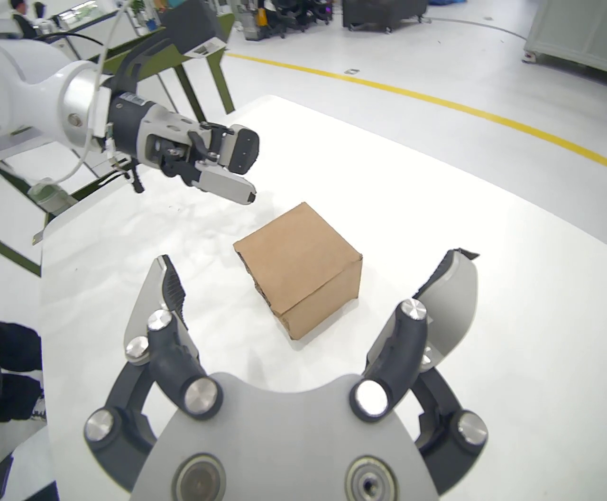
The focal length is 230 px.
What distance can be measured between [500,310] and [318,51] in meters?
3.432

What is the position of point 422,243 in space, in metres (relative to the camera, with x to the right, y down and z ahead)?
(0.151, 0.001, 0.254)

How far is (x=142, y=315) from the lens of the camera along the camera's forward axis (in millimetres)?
87

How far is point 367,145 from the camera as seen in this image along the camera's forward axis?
0.373 m

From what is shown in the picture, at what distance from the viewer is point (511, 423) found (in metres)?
0.153

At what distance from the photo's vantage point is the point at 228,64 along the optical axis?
119.44 inches

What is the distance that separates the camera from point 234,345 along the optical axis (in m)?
0.235

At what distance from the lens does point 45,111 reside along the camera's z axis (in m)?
0.181

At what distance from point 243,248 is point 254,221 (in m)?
0.141

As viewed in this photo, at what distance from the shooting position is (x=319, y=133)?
422mm

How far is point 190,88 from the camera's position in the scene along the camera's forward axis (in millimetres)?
781

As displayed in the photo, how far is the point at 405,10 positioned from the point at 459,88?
6.428 feet

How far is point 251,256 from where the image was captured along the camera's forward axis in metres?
0.187

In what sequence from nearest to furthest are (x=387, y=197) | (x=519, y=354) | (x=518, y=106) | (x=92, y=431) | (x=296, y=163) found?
(x=92, y=431) < (x=519, y=354) < (x=387, y=197) < (x=296, y=163) < (x=518, y=106)

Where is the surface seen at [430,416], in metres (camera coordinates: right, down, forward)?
(0.048, 0.060, 0.072)

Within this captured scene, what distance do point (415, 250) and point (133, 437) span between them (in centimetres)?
27.1

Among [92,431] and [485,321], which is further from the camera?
[485,321]

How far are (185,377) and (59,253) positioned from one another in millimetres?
502

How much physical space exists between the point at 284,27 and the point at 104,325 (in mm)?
4673

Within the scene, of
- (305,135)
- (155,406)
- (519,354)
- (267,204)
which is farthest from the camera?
(305,135)

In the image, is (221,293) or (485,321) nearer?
(485,321)

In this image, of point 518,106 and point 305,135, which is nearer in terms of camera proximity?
point 305,135

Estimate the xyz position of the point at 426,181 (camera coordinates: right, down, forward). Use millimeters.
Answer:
(187, -83, 303)
